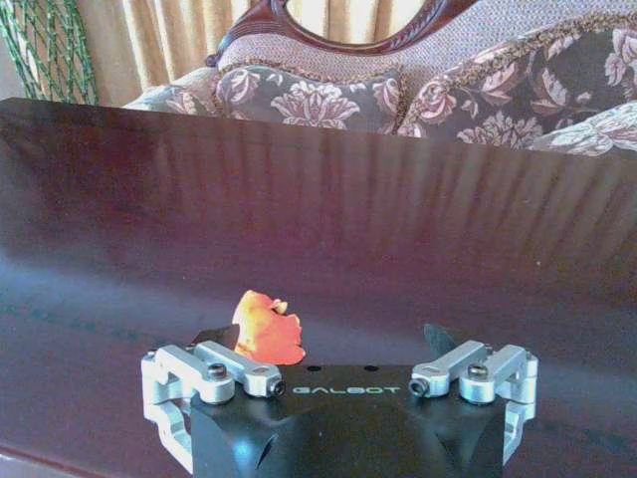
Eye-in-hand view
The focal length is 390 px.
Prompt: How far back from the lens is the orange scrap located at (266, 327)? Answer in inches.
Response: Maybe 9.3in.

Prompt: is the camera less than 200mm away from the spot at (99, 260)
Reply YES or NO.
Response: NO

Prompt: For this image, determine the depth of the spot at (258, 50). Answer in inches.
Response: Approximately 60.7in.

